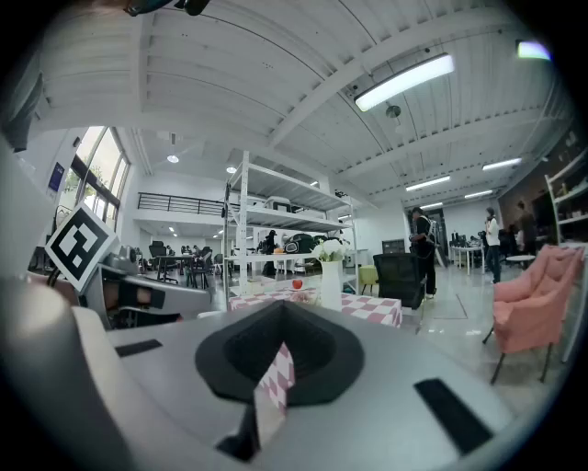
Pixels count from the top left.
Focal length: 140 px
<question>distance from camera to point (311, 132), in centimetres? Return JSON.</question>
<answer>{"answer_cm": 193.7}</answer>
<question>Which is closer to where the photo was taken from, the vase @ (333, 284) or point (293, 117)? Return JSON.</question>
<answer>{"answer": "vase @ (333, 284)"}</answer>
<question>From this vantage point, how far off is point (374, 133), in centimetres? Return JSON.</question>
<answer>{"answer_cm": 183.1}</answer>
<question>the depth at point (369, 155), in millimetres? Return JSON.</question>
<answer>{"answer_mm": 2427}</answer>
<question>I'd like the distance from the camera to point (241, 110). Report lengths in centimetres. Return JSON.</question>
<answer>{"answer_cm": 144.1}</answer>
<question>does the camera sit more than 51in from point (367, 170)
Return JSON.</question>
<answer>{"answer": true}</answer>
